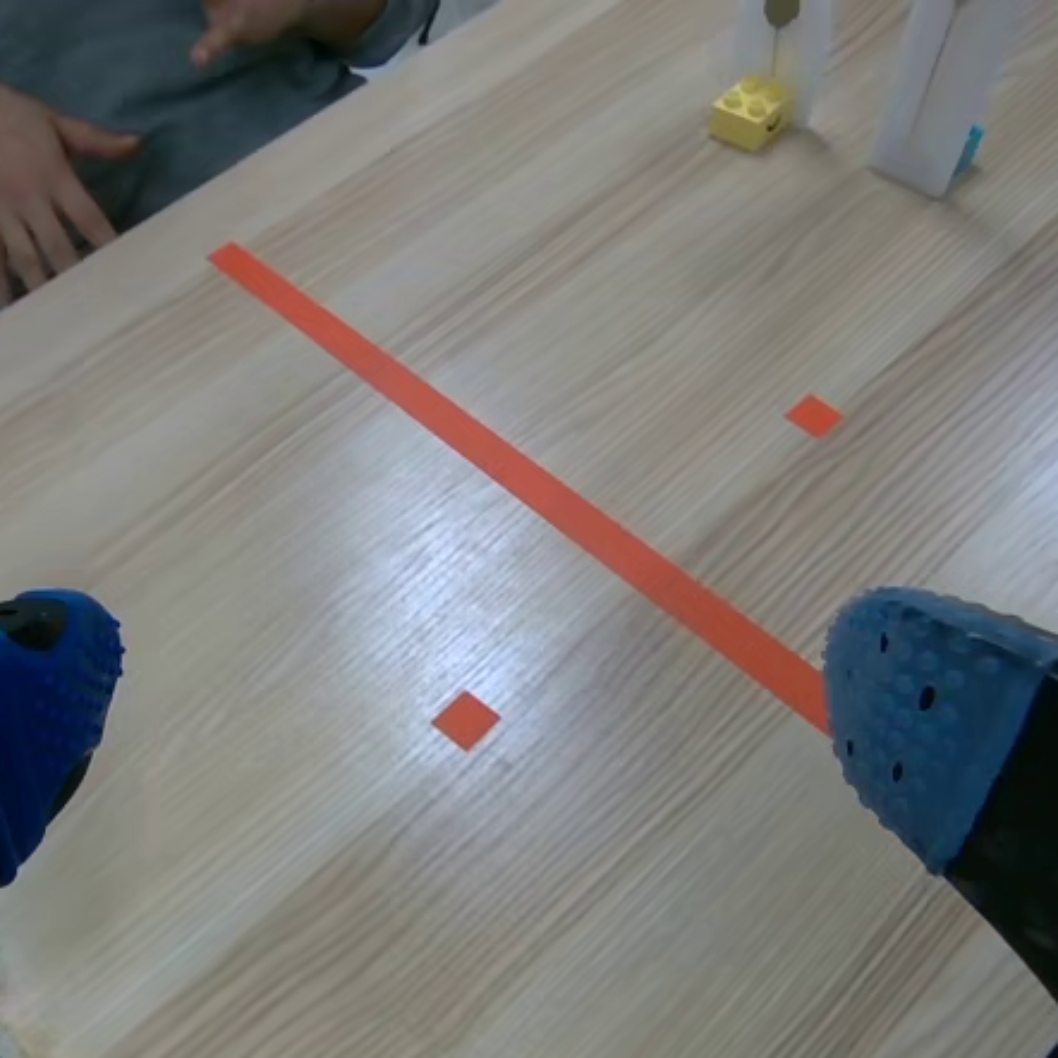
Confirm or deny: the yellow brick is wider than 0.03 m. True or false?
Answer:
true
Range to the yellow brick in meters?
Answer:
0.522
